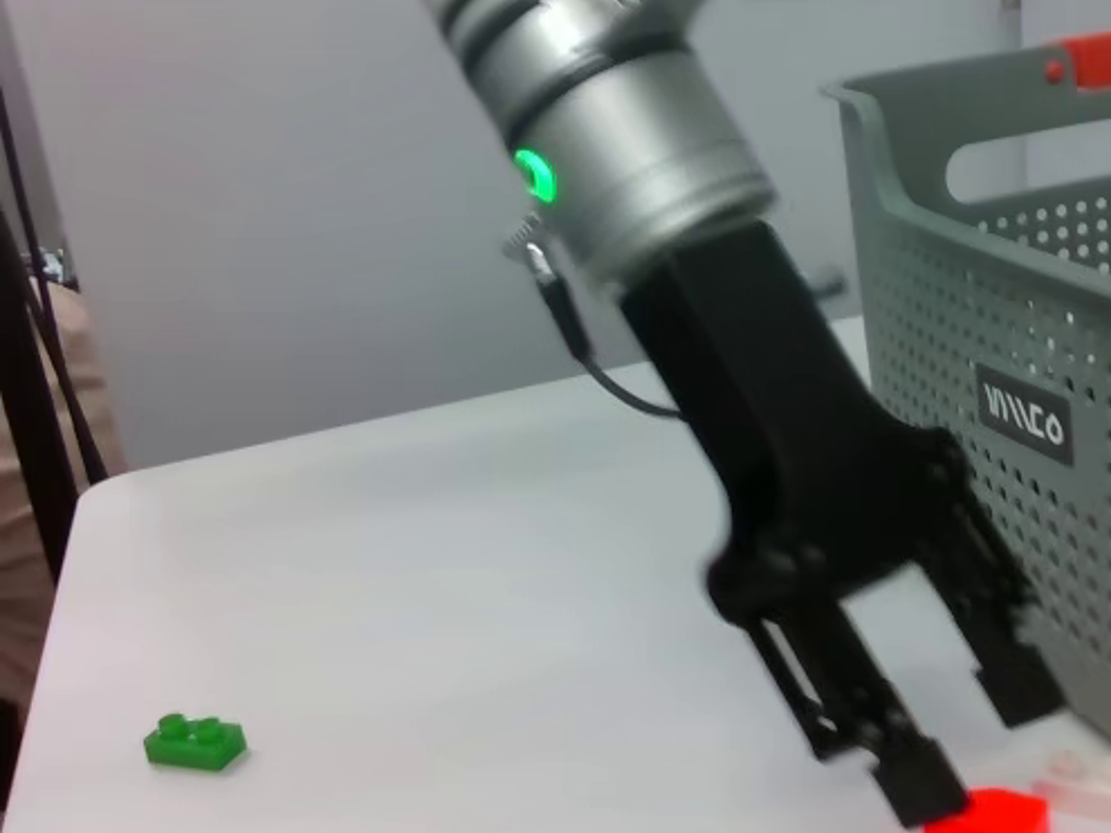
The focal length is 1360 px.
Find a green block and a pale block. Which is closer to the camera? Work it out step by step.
Green block: pixel (196, 744), depth ≈ 48.4 cm
Pale block: pixel (1094, 791), depth ≈ 42.2 cm
Compare the depths: 42.2 < 48.4
Answer: pale block
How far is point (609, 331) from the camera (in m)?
0.977
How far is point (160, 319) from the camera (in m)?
0.913
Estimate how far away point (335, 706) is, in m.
0.518
